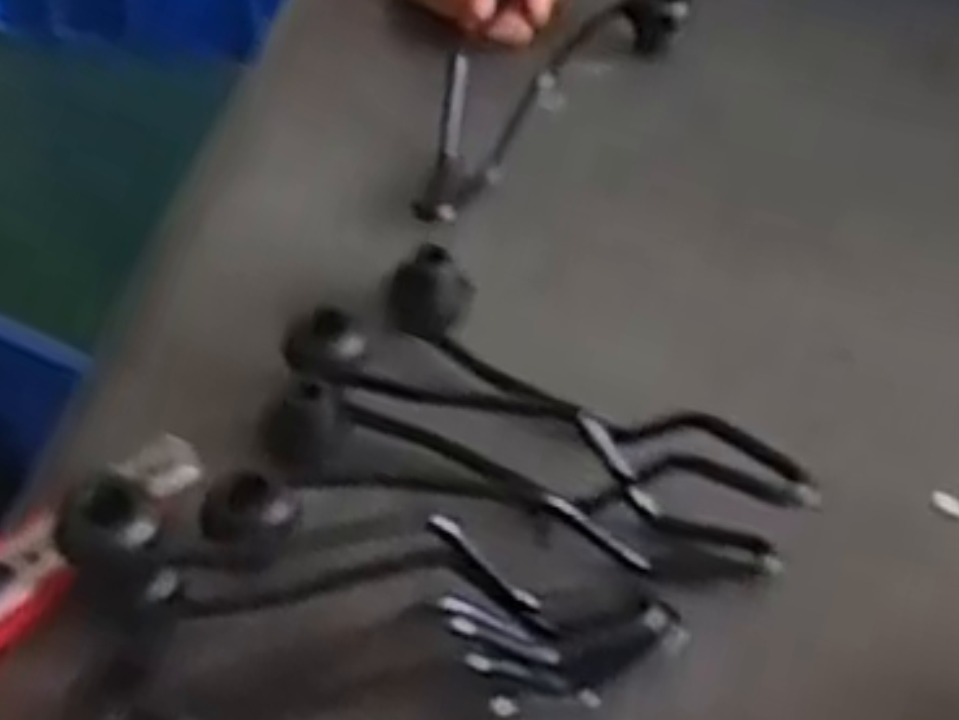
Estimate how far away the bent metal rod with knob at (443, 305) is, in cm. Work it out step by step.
Edges: (409, 258), (803, 496)
Physical size: about 17.6 cm
Size in pixels = sqrt((803 - 409)^2 + (496 - 258)^2) = 460 px
Focal length: about 1750 px
Depth = focal length * physical size / size in pixels = 1750 * 17.6 / 460 = 67.0 cm
